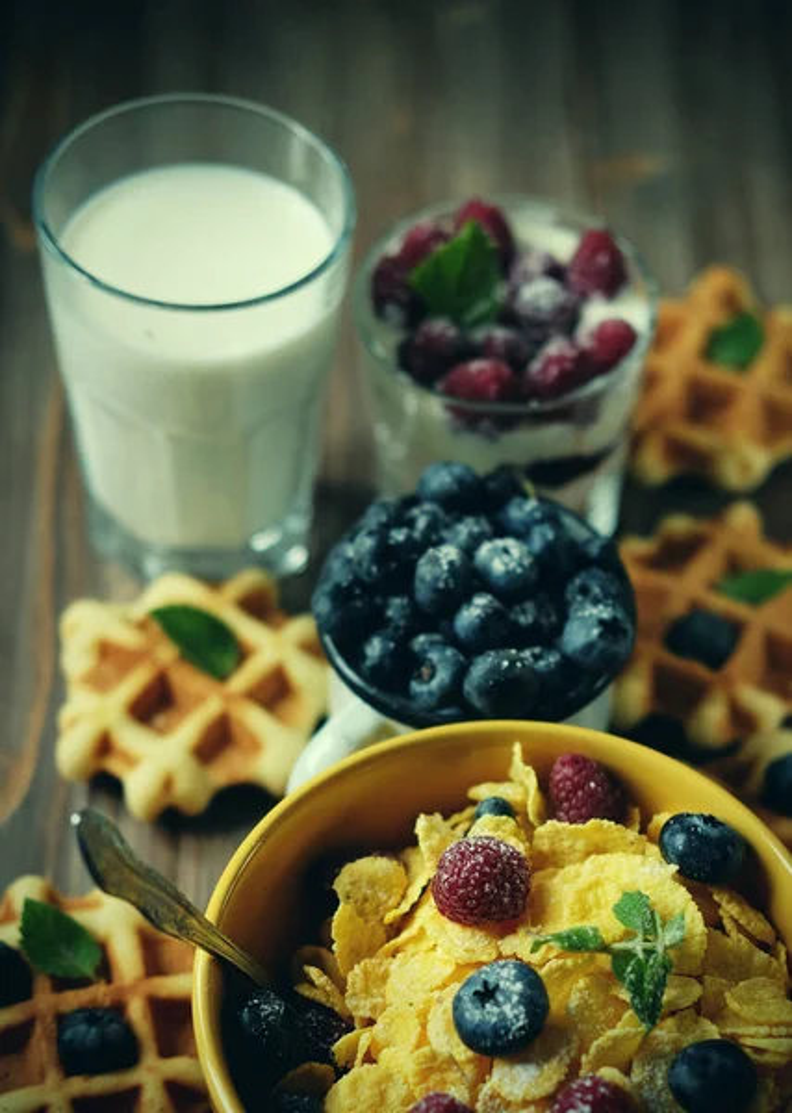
What depth would a depth sensor at the camera report for the green mint sprig near [631, 952]? A rough figure will do.
=> 46 centimeters
For the log: distance between the bowl of blueberries near [472, 607] and the raspberry near [481, 882]? A rough figure will do.
=> 7 centimeters
Distance of the glass tumbler with yogurt near [197, 325] from the lens? A rough figure will do.
=> 56 centimeters
Distance, the spot at pixel [627, 166] to the metal spoon near [153, 893]? A rough figure will do.
=> 35 centimeters
Find the distance between the metal spoon near [153, 893] and the camera. A rough figure will do.
=> 45 centimeters
Along the viewing direction, how far away is the raspberry near [481, 882]? A rough figure will do.
=> 46 centimeters
Distance of the golden waffle near [182, 700] from the lens? A rough figure will do.
=> 59 centimeters
Find the real distance, not the image one, between the golden waffle near [182, 700] and the green mint sprig near [631, 952]. A rough figure will do.
=> 17 centimeters
